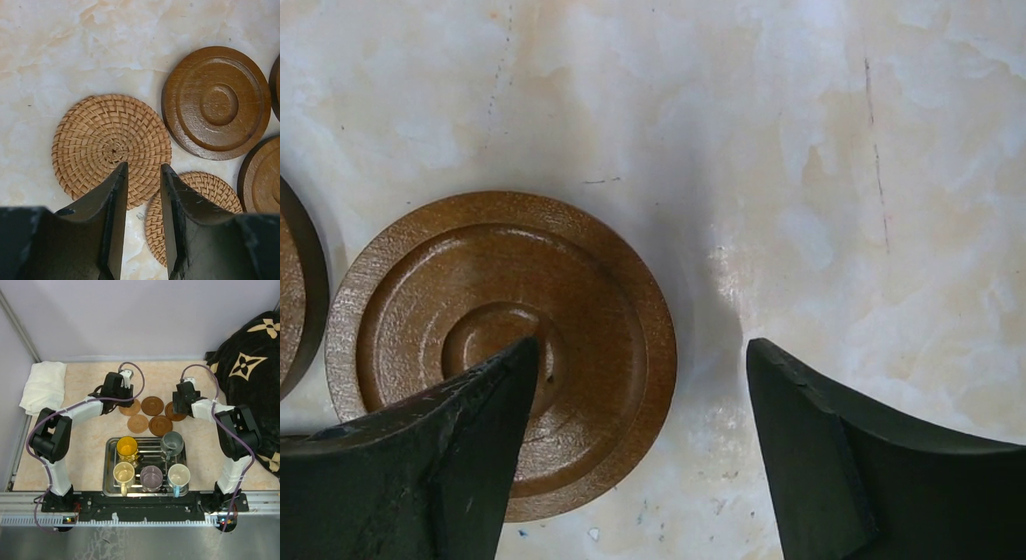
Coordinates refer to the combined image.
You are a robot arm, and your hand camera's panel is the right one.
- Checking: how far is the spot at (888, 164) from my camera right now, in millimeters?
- 158 millimeters
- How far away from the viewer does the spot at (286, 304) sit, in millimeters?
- 138 millimeters
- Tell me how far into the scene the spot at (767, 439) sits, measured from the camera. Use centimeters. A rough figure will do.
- 12 centimeters
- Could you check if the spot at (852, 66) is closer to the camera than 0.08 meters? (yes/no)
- no
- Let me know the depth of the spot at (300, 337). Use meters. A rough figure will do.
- 0.14 meters
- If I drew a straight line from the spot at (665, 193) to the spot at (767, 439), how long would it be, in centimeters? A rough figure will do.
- 8 centimeters
